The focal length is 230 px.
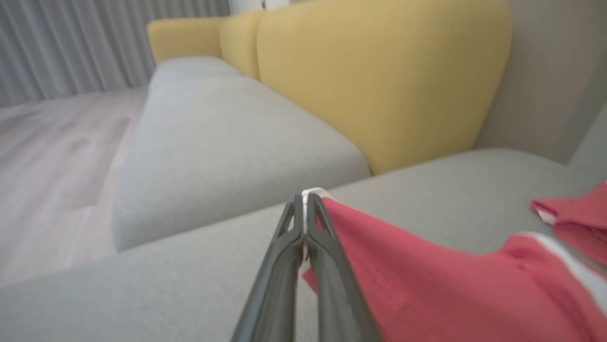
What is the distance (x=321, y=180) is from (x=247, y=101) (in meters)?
0.475

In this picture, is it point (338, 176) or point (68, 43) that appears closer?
point (338, 176)

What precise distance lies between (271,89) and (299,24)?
1.091ft

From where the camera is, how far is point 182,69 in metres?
1.554

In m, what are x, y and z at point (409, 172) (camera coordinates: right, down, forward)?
(0.193, -0.016, 0.424)

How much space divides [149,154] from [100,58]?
127.52 inches

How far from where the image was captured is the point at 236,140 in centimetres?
54.8

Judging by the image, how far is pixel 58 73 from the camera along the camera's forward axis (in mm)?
2491

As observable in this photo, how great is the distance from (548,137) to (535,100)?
0.093 meters

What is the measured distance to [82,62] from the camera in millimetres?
2548

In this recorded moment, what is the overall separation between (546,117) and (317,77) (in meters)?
0.620

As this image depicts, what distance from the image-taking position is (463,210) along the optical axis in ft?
1.031

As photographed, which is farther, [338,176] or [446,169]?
[338,176]

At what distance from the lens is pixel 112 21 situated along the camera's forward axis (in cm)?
250.4

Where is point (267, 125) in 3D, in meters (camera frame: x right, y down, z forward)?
(-0.099, -0.150, 0.623)

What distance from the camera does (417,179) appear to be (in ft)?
1.302

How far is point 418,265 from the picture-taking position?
10.9cm

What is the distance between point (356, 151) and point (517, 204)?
0.333 metres

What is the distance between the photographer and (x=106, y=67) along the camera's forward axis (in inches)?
105.32

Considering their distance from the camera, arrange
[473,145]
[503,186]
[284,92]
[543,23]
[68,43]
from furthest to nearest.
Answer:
[68,43] → [284,92] → [473,145] → [543,23] → [503,186]

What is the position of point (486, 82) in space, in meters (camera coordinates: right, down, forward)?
(0.421, -0.229, 0.518)

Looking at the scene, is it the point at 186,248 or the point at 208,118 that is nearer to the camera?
the point at 186,248

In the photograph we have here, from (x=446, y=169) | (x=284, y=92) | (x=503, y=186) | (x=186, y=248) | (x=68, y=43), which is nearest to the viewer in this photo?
(x=186, y=248)
